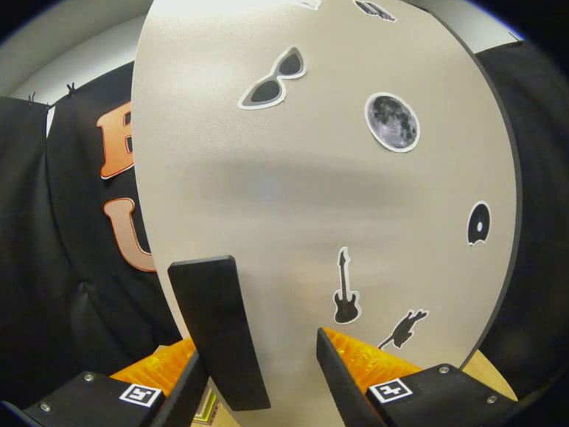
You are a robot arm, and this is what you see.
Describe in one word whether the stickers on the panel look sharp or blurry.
Sharp
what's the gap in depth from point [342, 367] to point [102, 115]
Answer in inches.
20.3 in.
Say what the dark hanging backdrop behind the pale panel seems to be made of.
Black fabric
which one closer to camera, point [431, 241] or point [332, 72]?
Point [332, 72].
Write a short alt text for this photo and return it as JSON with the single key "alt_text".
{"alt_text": "Wide-angle view from a gripper facing a pale panel with a black handle and stickers of sunglasses, a moon and a guitar."}
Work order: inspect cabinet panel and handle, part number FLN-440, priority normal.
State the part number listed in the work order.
The part number is FLN-440.
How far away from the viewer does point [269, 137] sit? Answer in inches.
4.9 in.
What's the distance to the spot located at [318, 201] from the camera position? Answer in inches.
5.2 in.
